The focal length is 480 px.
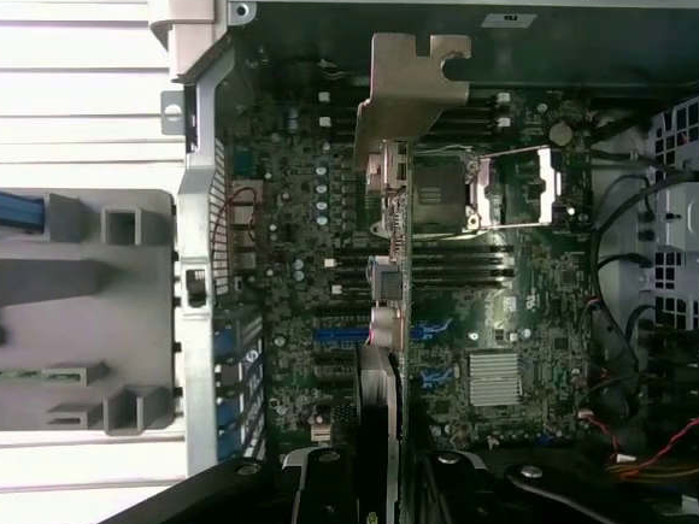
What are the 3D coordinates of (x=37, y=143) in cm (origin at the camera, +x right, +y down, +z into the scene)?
(-26.9, -10.2, 41.3)

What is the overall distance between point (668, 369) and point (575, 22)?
0.835ft

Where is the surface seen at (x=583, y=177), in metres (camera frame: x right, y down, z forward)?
(0.203, -0.073, 0.408)

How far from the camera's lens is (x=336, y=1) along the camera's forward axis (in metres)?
0.25

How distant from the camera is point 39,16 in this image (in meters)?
0.41

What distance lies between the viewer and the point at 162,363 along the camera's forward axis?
0.41m

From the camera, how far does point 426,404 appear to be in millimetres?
404

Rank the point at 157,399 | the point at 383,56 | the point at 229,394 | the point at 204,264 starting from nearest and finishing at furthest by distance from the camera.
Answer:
the point at 383,56 < the point at 204,264 < the point at 229,394 < the point at 157,399

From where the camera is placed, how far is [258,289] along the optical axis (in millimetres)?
398

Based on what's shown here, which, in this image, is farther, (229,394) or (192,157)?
(229,394)

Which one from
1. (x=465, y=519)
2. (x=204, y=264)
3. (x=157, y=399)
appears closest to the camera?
(x=465, y=519)

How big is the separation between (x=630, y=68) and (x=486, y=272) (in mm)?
194

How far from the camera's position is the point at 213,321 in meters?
0.25

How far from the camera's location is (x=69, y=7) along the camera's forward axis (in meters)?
0.41

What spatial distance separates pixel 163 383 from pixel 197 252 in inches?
8.35

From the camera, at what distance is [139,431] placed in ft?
1.23

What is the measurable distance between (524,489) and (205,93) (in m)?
0.25

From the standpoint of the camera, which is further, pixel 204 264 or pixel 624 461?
pixel 624 461

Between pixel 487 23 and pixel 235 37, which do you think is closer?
pixel 235 37

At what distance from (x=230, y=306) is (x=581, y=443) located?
12.36 inches

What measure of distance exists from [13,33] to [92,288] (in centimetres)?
22.9

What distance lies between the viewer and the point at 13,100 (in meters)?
0.41

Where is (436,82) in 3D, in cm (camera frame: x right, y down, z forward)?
(2.1, -4.3, 11.4)
